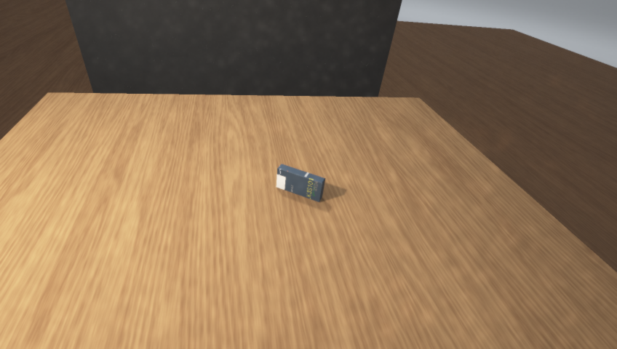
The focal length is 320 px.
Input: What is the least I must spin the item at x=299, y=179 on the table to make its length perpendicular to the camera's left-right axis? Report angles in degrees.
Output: 72
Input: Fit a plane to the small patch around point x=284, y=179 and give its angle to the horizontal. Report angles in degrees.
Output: 90
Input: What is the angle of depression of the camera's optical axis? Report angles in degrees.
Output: 36
